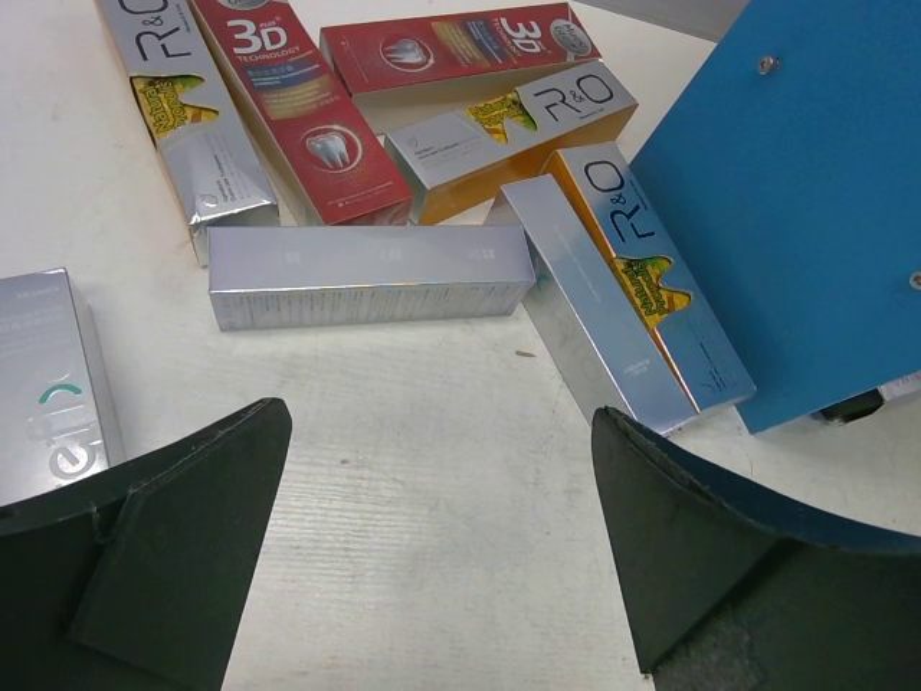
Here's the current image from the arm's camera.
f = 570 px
> Would the gripper be moving toward the red box at (400, 68) if it shifted to the right?
A: No
B: Yes
A
> Which horizontal side of the long silver cardboard toothpaste box at (343, 274) does the robot's hand occupy in the photo?
A: right
B: left
A
